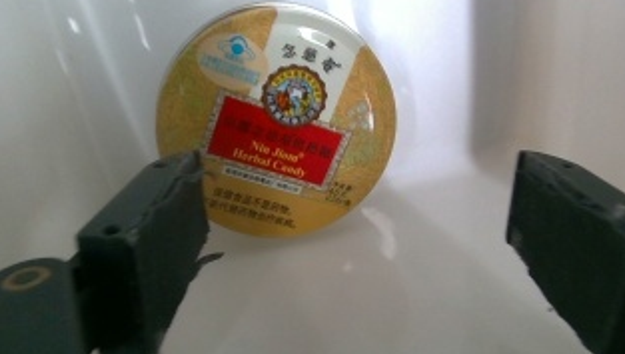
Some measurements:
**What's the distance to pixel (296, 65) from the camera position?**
Around 11.4 centimetres.

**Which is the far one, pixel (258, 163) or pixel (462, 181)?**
Pixel (462, 181).

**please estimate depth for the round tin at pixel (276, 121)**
Around 12.1 centimetres.

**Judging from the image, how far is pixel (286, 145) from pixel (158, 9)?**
Around 5.7 centimetres.

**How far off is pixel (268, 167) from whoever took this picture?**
Around 12.7 centimetres.

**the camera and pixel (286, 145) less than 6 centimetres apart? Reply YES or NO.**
NO.

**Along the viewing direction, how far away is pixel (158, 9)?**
Around 12.8 centimetres.

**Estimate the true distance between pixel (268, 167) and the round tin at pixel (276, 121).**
Around 1.4 centimetres.

